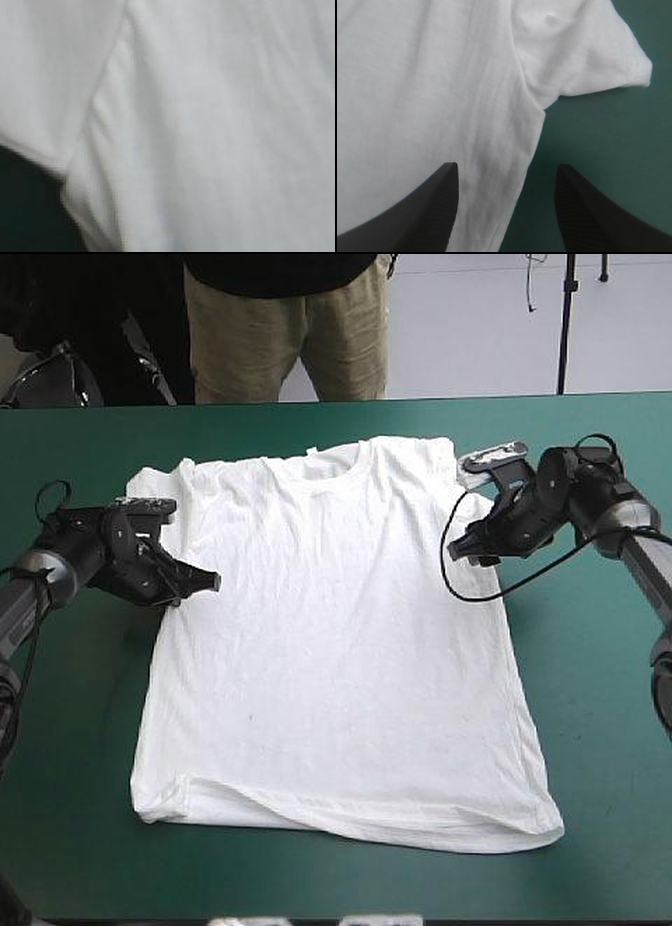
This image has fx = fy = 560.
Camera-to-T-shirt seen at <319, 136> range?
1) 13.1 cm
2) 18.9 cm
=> 1
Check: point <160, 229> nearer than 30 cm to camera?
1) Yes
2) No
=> 1
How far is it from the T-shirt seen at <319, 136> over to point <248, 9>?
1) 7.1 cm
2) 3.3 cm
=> 2
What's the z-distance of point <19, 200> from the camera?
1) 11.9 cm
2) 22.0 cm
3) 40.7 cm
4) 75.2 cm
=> 1
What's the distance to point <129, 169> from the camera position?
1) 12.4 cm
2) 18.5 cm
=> 1
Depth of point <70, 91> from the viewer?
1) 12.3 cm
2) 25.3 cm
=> 1
